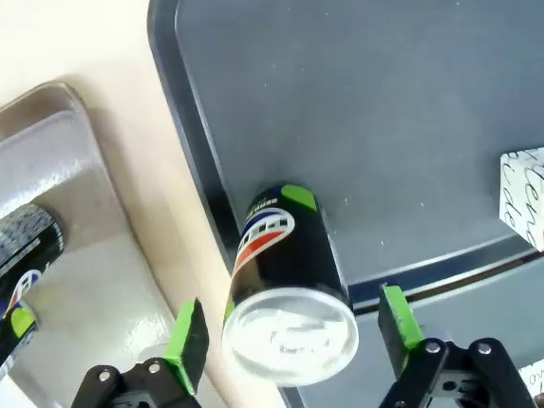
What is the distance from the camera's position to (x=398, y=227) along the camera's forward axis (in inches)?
8.97

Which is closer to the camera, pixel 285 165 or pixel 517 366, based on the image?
pixel 285 165

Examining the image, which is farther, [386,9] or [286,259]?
[386,9]

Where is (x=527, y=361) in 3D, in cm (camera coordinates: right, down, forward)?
(29.9, 18.7, 29.3)

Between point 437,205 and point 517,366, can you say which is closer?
point 437,205

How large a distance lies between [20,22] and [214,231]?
0.21m

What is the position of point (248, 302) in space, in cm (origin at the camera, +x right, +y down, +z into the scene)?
(-0.9, 3.6, 12.3)

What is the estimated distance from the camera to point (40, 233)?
0.660ft

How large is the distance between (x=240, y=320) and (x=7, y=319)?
26.2cm

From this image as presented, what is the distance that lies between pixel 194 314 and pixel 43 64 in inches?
7.78

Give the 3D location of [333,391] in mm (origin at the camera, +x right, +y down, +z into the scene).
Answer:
(59, 182, 297)

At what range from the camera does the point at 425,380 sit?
88mm

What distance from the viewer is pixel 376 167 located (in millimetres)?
211

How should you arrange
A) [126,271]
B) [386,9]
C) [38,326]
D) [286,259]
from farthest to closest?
[38,326], [126,271], [386,9], [286,259]

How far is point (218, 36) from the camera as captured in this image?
0.599 feet

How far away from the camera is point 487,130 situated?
0.20 metres

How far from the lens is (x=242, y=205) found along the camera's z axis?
223mm

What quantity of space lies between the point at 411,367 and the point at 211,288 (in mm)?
181

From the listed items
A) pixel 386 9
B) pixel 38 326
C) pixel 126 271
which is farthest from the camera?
pixel 38 326

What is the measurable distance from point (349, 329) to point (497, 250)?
18.8 centimetres

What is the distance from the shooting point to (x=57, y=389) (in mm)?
324

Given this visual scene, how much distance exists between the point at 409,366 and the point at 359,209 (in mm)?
137

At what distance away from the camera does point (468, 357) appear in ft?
0.31
